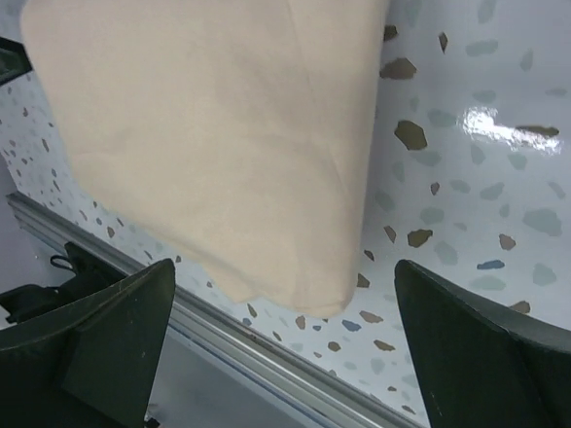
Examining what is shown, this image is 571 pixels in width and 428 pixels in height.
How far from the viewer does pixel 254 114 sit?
207 millimetres

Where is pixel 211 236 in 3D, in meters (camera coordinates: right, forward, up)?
(-0.057, 0.294, -0.018)

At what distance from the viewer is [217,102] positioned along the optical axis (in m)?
0.22

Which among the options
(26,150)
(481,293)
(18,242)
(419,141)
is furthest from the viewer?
(18,242)

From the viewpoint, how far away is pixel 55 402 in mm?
73

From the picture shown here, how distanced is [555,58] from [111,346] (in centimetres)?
21.0

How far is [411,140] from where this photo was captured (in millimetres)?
228

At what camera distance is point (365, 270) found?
0.976 feet

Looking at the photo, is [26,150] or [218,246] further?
[26,150]

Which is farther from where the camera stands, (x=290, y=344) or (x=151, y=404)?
(x=151, y=404)

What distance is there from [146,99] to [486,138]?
210 millimetres

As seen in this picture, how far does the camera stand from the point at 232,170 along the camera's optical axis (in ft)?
0.77

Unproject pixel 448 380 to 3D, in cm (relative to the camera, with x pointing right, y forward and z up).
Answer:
(4.4, 10.0, -4.5)

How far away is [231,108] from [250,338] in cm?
31.9

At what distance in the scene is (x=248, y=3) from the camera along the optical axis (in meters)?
0.20

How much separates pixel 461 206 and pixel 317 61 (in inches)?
4.81

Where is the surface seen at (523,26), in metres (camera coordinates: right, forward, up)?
(0.108, 0.173, 0.085)

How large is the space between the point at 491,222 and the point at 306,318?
0.20 metres

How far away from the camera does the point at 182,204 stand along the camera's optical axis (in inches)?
11.43

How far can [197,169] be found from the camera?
0.26 meters

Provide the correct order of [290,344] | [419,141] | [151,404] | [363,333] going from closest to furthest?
1. [419,141]
2. [363,333]
3. [290,344]
4. [151,404]

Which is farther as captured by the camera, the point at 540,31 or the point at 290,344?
the point at 290,344

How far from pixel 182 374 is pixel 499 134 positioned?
24.31 inches
